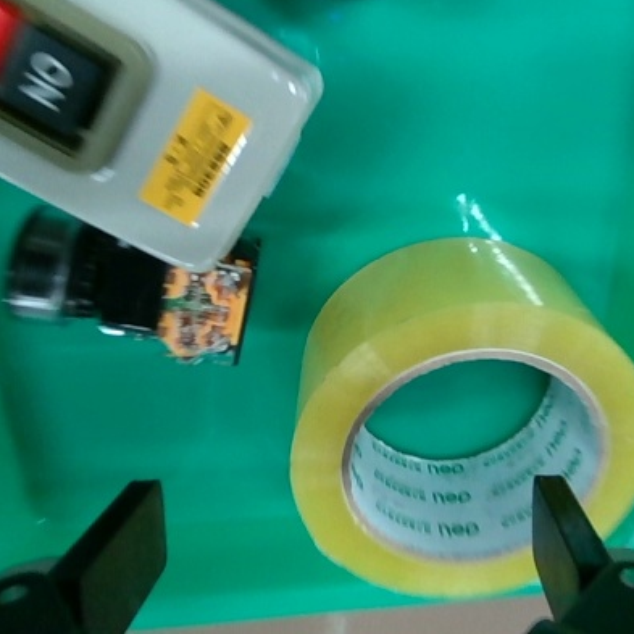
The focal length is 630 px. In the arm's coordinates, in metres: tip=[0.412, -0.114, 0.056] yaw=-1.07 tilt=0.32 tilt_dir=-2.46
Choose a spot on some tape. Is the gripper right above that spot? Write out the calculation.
Tape: pixel (475, 417)
Spot straight below the gripper: (351, 454)
Gap right in the picture ≈ 0.046 m
Gap up in the picture ≈ -0.029 m (as if seen from straight overhead; perspective puts the point's pixel above the landing spot)
Picture right, in the arm's axes = (cos(yaw), sin(yaw)) = (cos(-1.07), sin(-1.07)) = (0.480, -0.877)
Picture up, in the arm's axes = (-sin(yaw), cos(yaw)) = (0.877, 0.480)
Move = gap right × picture right + gap up × picture up = 0.046 × (0.480, -0.877) + (-0.029) × (0.877, 0.480) = (-0.003, -0.054) m
Target = tip + move = (0.412, -0.114) + (-0.003, -0.054) = (0.409, -0.168) m
Length of the move = √((-0.003)² + (-0.054)²) = 0.054 m
Lined up (within 0.02 m)? 0.054 ≥ 0.02, so no
